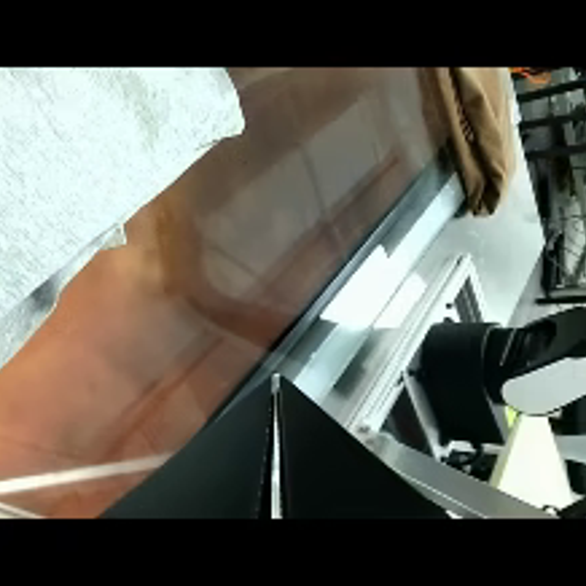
Query: From where the camera sits, does the spot at column 348, row 240 lie nearer than the spot at column 146, row 439?
A) Yes
B) No
Result: B
Query: i need the depth for the spot at column 444, row 401
A) 160 millimetres
B) 714 millimetres
C) 1509 millimetres
D) 338 millimetres
Result: B
Query: the camera and the spot at column 267, row 181 more than 300 millimetres apart?
A) No
B) Yes
Result: B
Query: Does the spot at column 176, row 221 lie farther from the camera than the spot at column 393, row 428?
A) Yes
B) No
Result: B
Query: Checking: how far is the spot at column 547, row 356 from my camera right now?
A) 454 millimetres
B) 899 millimetres
C) 639 millimetres
Result: C
Query: Q: distance between the spot at column 267, row 181 and the spot at column 176, row 221?
A) 63 millimetres
B) 118 millimetres
Result: B
Query: Q: distance between the spot at column 146, row 439 and the spot at column 393, row 428?
A) 214 millimetres
B) 309 millimetres
C) 646 millimetres
D) 447 millimetres
Result: B
Query: What's the straight distance from the spot at column 547, row 356 over to the spot at column 348, row 240?
A) 226 millimetres
B) 114 millimetres
Result: A
